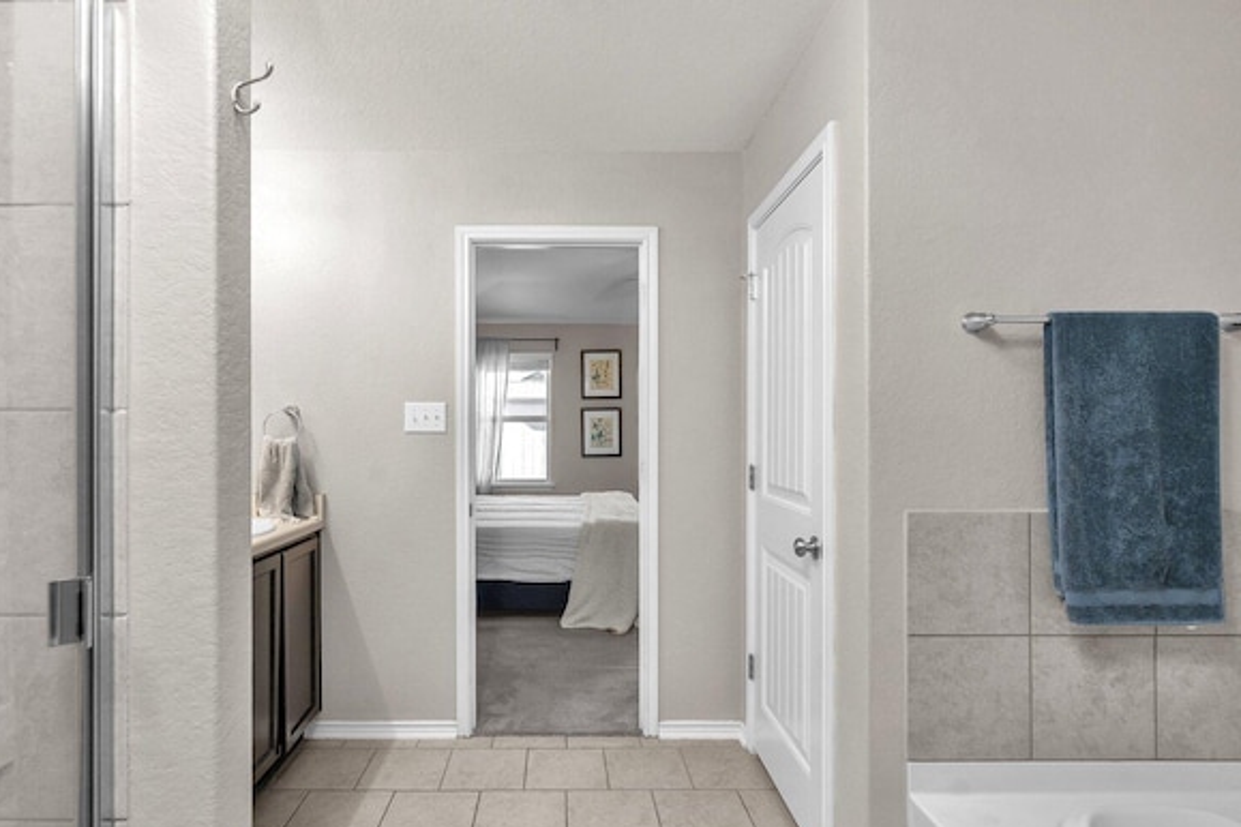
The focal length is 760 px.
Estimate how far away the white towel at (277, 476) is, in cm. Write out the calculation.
Endpoints: (280, 436), (273, 517)
True span: about 30.5 cm
Apparent span = sqrt((280 - 273)^2 + (517 - 436)^2) = 81 px
Distance from the camera = focal length * true span / apparent span = 760 * 30.5 / 81 = 286.2 cm
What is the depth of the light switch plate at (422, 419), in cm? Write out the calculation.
Endpoints: (403, 417), (447, 417)
True span: about 17.2 cm
Apparent span = 447 - 403 = 44 px
Distance from the camera = focal length * true span / apparent span = 760 * 17.2 / 44 = 297.1 cm
